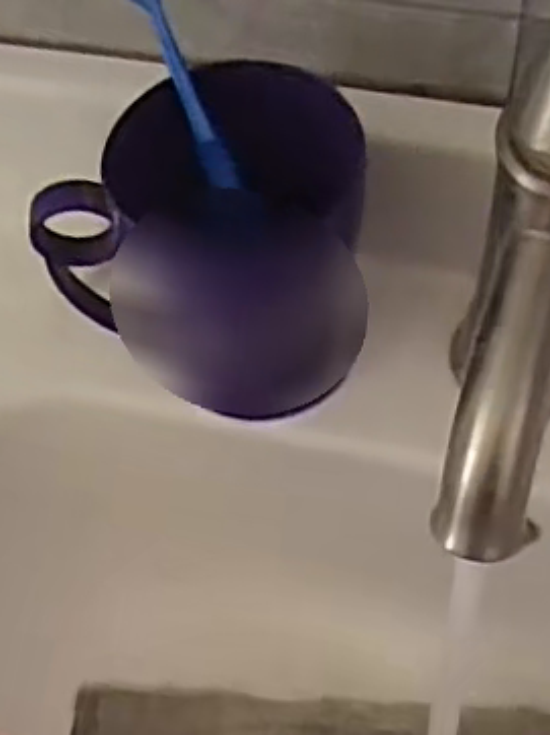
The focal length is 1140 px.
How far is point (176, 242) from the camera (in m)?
0.406
